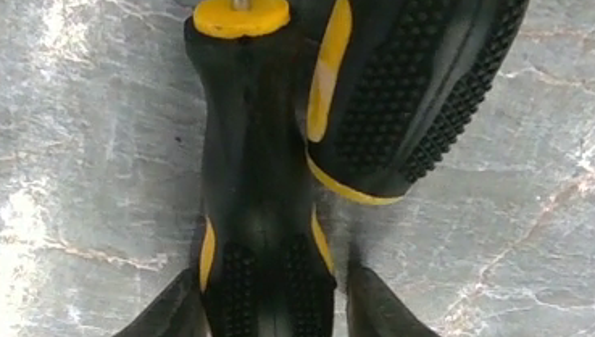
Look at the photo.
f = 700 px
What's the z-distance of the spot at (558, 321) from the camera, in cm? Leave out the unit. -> 16.1
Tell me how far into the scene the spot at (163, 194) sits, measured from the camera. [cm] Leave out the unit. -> 13.5
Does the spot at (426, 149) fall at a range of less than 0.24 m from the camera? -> Yep
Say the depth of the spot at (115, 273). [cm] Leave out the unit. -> 14.7
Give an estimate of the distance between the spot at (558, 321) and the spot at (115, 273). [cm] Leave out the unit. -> 10.1
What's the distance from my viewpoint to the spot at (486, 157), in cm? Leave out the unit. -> 13.3
